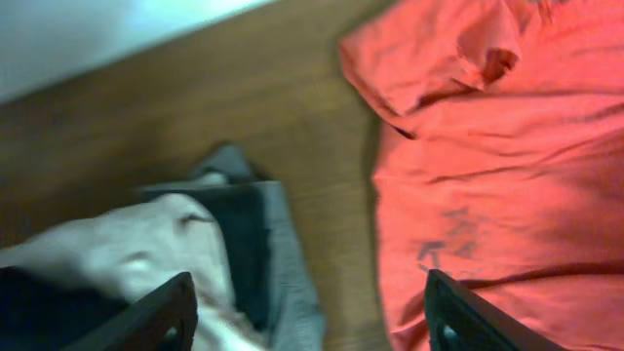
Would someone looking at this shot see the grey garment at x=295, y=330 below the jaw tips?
yes

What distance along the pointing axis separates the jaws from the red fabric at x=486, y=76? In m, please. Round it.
approximately 0.26 m

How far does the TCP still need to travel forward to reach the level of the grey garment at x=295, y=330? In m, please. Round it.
approximately 0.14 m

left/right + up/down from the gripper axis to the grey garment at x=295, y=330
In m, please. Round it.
left: 0.02 m / down: 0.19 m

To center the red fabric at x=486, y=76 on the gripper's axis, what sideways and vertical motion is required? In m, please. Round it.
right: 0.18 m / up: 0.02 m

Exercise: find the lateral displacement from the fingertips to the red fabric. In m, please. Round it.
right: 0.18 m

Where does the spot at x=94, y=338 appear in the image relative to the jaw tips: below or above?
below

